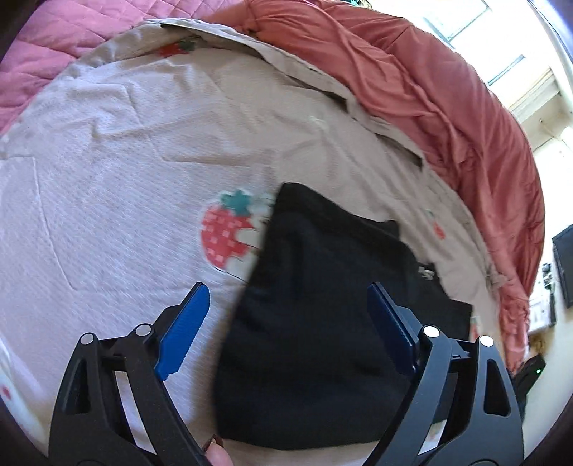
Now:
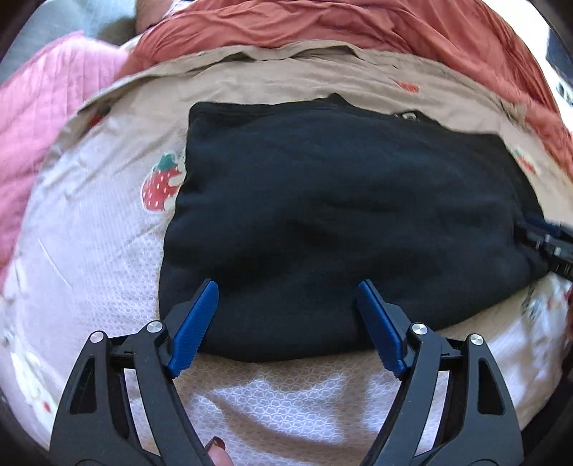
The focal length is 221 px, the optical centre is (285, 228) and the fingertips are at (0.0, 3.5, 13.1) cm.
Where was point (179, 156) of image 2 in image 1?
[257, 203]
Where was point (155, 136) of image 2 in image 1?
[233, 146]
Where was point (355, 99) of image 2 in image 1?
[403, 230]
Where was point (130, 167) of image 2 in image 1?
[192, 168]
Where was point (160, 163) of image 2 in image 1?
[233, 198]
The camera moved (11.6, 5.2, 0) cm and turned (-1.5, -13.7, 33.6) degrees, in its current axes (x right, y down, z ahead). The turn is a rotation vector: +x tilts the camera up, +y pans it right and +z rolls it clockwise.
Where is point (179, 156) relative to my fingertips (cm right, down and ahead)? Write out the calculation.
Same point in image 1: (257, 203)
Lens distortion: too large to triangulate
Estimated depth ≈ 19.6 cm
Right of the camera ≈ -10.7 cm
Down from the camera ≈ -7.3 cm
Offset = (right, down, depth) - fingertips = (-10.7, -7.3, 19.6) - (0.0, 3.5, 13.1) = (-10.7, -10.8, 6.5) cm
Between the fingers? no
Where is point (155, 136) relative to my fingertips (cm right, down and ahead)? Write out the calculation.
Same point in image 1: (233, 146)
Lens distortion: too large to triangulate
Estimated depth ≈ 21.8 cm
Right of the camera ≈ -15.9 cm
Down from the camera ≈ -11.2 cm
Offset = (right, down, depth) - fingertips = (-15.9, -11.2, 21.8) - (0.0, 3.5, 13.1) = (-15.9, -14.7, 8.7) cm
Between the fingers? no
